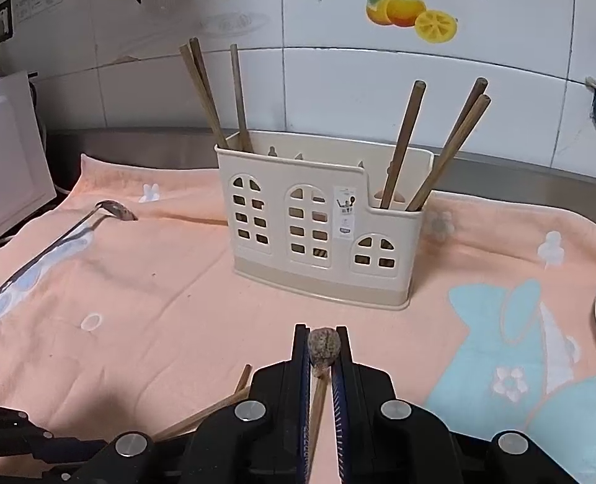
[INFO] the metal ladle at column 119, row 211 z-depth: 49.4 centimeters
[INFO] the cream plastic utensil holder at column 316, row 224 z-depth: 33.7 centimeters
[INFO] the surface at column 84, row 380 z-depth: 28.7 centimeters
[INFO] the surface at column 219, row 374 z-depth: 30.0 centimeters
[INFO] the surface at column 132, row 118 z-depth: 54.1 centimeters
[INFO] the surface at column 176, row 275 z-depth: 41.3 centimeters
